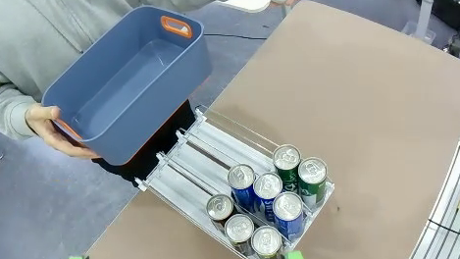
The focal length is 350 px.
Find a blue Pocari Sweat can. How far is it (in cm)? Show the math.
Position in the image: (286, 206)
Opposite edges: (274, 217), (303, 214)
Size in pixels = sqrt((303 - 274)**2 + (217 - 214)**2) = 29 px
True size ~ 4.9 cm
Depth = focal length * true size / size in pixels = 350 * 4.9 / 29 = 59.1 cm
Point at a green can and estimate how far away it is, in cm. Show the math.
Position in the image: (313, 168)
Opposite edges: (299, 182), (325, 182)
Size in pixels = 325 - 299 = 26 px
True size ~ 4.6 cm
Depth = focal length * true size / size in pixels = 350 * 4.6 / 26 = 61.9 cm
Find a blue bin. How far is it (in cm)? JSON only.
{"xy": [123, 88], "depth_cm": 73.4}
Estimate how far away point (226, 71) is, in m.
2.184
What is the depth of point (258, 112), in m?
0.854
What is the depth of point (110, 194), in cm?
194.2
